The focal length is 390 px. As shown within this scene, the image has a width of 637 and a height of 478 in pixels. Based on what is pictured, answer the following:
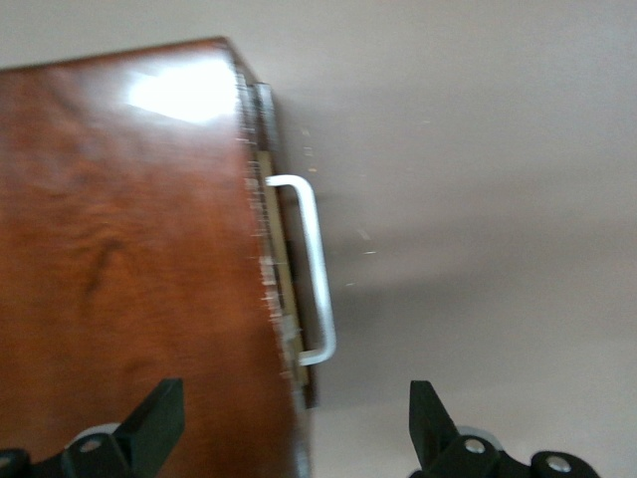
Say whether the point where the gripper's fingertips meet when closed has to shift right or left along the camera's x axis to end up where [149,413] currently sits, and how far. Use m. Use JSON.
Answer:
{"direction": "left", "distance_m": 0.045}

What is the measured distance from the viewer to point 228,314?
27.3 cm

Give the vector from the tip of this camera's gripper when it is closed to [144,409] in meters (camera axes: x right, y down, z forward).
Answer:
(-0.048, -0.008, -0.039)

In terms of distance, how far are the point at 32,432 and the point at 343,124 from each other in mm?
400

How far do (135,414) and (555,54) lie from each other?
1.714ft

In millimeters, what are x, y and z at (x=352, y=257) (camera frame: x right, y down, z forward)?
(39, 17, 479)

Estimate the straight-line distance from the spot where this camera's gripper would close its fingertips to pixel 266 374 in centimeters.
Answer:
12.8

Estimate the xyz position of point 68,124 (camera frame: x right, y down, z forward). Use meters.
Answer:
(-0.160, -0.074, 0.241)

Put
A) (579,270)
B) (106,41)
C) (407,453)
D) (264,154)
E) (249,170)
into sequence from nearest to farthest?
(249,170)
(264,154)
(106,41)
(579,270)
(407,453)

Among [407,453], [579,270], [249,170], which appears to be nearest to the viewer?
[249,170]

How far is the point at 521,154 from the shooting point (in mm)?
456

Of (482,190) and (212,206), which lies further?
(482,190)

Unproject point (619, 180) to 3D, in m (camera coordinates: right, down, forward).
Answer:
(0.363, -0.076, 0.466)

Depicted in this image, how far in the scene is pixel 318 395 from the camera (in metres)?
0.52

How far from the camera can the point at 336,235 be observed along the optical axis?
47.2 centimetres

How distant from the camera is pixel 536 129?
1.477 feet

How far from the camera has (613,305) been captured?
503 millimetres

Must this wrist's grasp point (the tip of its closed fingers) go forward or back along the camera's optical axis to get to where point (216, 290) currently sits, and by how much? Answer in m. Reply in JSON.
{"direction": "forward", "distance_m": 0.104}

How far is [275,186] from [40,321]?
195 millimetres

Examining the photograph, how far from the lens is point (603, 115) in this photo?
448 millimetres

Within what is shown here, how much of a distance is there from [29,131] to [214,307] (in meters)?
0.16

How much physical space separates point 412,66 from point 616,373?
0.49 metres

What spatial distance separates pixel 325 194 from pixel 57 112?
28.0 cm

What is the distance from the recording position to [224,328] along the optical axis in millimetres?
275

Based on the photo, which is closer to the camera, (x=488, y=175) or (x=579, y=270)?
(x=488, y=175)

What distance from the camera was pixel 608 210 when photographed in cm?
47.4

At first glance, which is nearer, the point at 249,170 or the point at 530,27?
the point at 249,170
